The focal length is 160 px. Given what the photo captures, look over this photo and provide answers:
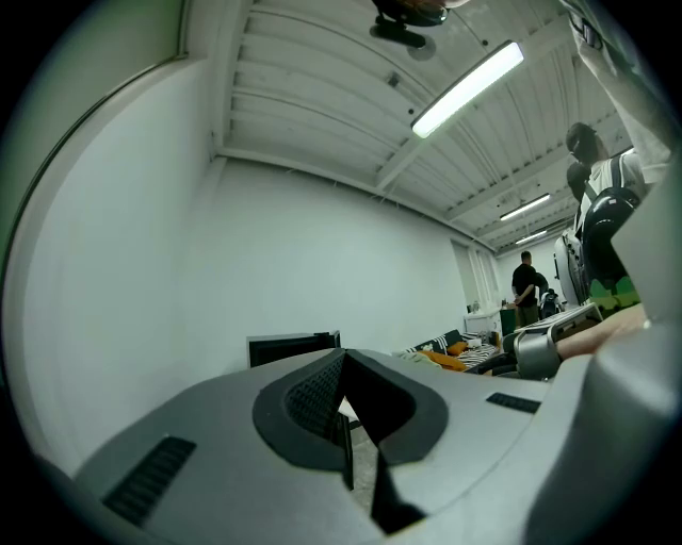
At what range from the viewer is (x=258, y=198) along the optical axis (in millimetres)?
1423

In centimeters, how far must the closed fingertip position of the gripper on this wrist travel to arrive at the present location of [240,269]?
139.1

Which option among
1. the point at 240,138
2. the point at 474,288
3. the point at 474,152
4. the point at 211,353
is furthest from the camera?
the point at 474,288

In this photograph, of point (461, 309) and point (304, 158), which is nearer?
point (304, 158)

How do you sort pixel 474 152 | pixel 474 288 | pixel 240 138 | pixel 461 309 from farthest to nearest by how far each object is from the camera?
pixel 474 288 → pixel 461 309 → pixel 474 152 → pixel 240 138

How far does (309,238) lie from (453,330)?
8.478 feet

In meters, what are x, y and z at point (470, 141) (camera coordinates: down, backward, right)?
(-1.637, -1.377, 1.585)

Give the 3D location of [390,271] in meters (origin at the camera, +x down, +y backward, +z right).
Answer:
(0.017, -1.956, 0.572)

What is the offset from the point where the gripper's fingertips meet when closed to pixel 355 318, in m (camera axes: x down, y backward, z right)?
(0.429, -1.455, 0.101)

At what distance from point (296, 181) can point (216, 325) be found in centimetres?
166.3

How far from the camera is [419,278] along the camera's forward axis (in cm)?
219.5

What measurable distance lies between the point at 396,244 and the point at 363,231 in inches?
21.73

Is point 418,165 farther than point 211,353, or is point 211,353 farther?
point 418,165

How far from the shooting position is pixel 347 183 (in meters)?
1.885

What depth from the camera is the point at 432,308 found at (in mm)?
2167

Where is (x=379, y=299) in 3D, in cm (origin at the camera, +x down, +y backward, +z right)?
(32.7, -176.6, 39.7)

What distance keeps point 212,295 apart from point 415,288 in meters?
2.251

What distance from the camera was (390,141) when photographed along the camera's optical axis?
1.506 m

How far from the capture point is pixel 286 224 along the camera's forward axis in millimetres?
1496

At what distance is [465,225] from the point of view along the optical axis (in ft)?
11.272

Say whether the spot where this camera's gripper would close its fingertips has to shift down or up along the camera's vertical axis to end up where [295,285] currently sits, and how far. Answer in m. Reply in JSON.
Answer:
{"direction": "down", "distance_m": 0.081}

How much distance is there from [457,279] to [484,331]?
1.111 meters

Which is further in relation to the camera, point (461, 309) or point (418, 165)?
point (461, 309)

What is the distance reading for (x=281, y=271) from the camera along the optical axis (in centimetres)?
135.7

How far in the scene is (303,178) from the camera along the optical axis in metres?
1.746

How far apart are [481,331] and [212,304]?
11.760 feet

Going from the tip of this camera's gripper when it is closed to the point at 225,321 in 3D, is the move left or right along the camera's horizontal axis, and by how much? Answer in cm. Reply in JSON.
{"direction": "left", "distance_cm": 91.6}
